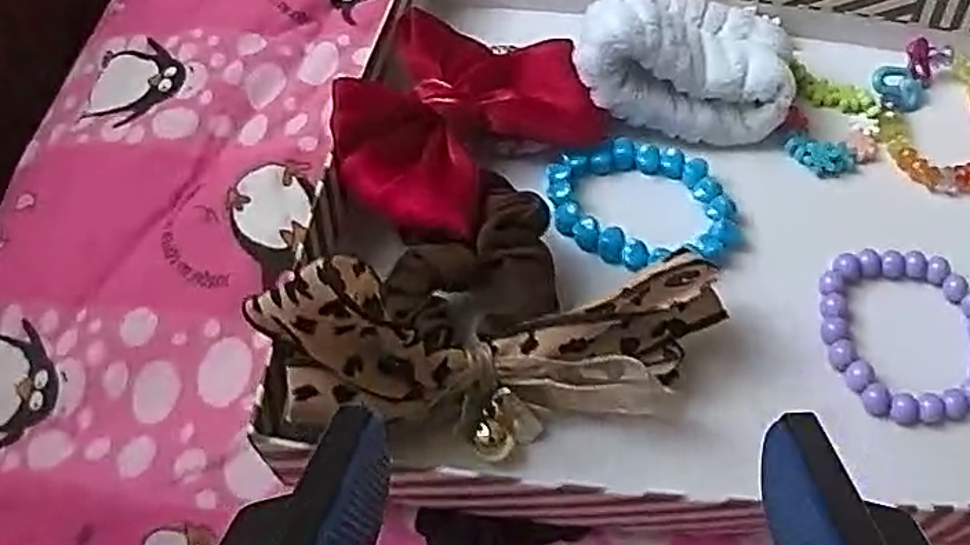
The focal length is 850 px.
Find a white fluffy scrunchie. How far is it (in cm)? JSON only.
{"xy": [686, 65], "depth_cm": 29.8}
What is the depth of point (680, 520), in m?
0.22
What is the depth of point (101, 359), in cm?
25.6
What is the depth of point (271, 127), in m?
0.32
